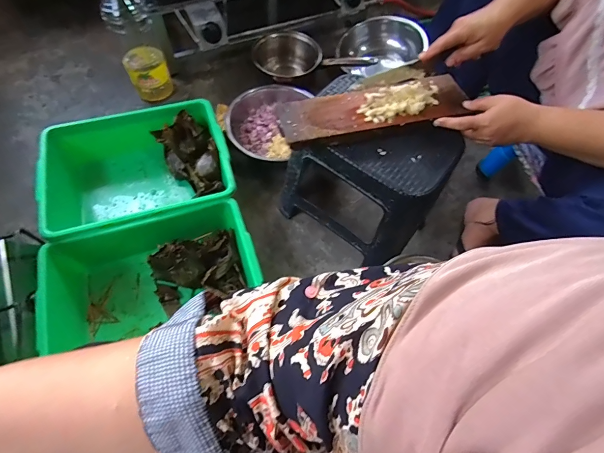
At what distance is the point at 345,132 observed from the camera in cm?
58.0

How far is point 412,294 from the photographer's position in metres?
0.175

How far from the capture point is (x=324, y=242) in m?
0.831

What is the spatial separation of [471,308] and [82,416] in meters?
0.258

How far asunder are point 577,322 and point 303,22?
1.111 meters

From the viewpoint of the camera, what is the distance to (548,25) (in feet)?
2.007

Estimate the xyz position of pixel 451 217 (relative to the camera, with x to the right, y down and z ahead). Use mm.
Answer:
(377, -23, 879)

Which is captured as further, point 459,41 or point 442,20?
point 442,20

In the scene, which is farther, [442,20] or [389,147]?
[442,20]

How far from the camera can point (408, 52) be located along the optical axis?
3.435 feet

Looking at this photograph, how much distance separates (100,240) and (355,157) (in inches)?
22.38

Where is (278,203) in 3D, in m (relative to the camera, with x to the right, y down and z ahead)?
(-0.059, -0.060, 0.895)

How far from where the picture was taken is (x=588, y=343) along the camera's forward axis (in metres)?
0.111

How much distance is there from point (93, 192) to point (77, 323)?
332 millimetres

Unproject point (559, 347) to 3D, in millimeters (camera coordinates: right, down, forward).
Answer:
(84, 40, 114)

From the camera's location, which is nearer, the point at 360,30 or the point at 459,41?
the point at 459,41

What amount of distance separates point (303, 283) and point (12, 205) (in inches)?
35.33

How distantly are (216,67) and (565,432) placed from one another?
1180mm

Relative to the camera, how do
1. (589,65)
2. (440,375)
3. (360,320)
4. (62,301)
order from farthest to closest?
(62,301) > (589,65) > (360,320) > (440,375)

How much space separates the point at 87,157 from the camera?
85.3cm

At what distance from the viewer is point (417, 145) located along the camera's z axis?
60.5 centimetres

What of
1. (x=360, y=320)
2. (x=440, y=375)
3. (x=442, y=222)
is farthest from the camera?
(x=442, y=222)

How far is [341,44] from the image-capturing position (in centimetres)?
106.0
